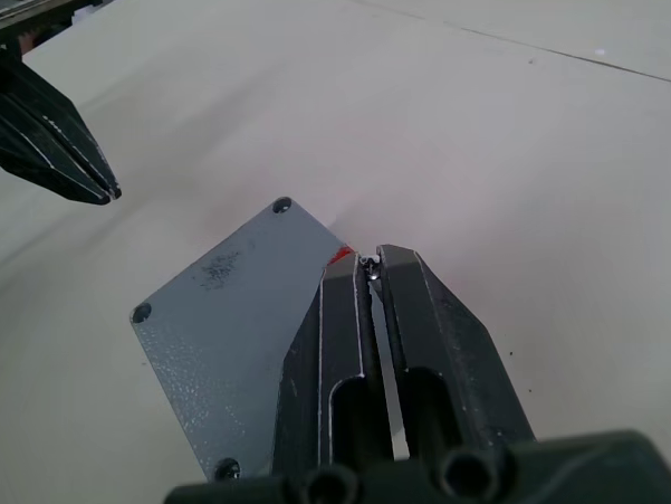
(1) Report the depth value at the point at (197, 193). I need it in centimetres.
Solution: 27.0 centimetres
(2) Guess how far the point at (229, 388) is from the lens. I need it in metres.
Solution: 0.118 metres
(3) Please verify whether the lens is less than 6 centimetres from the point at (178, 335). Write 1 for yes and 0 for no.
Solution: 0
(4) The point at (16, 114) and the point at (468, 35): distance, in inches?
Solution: 11.6 inches
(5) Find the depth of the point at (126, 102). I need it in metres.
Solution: 0.359 metres
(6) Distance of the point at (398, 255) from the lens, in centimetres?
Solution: 9.1 centimetres
